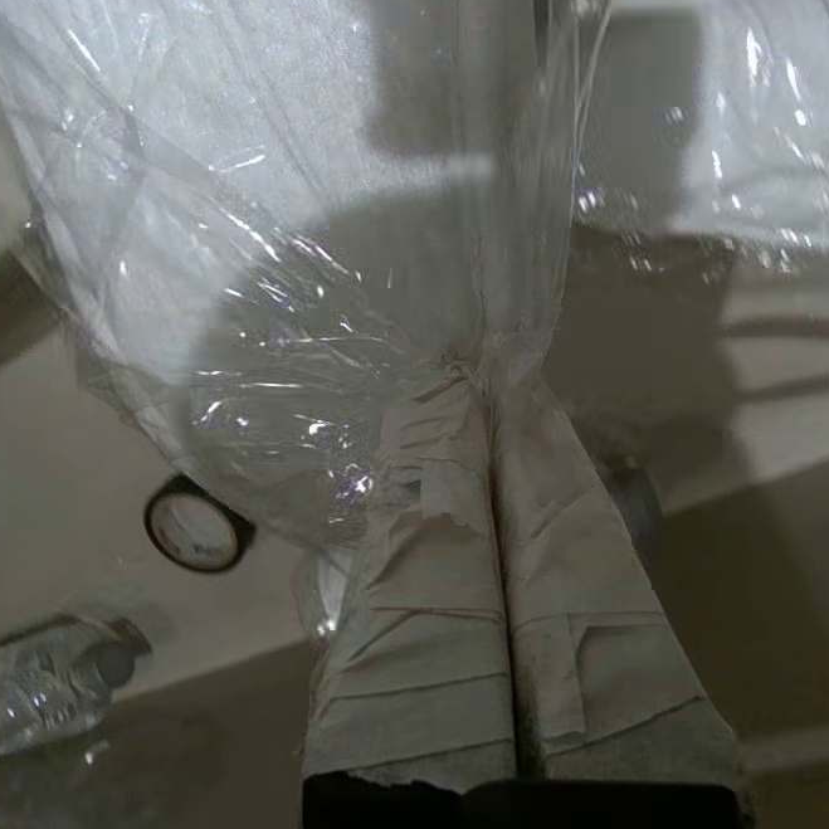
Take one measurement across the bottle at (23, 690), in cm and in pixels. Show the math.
Actual size: about 7.5 cm
Edges: (7, 642), (41, 742)
Apparent size = sqrt((41 - 7)^2 + (742 - 642)^2) = 106 px
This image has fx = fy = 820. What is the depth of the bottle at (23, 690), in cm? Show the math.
Depth = focal length * actual size / apparent size = 820 * 7.5 / 106 = 58.0 cm
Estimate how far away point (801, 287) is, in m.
0.34
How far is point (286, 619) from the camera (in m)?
0.51
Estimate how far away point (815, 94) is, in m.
0.28
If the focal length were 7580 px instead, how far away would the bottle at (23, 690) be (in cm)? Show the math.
Depth = focal length * actual size / apparent size = 7580 * 7.5 / 106 = 536.3 cm
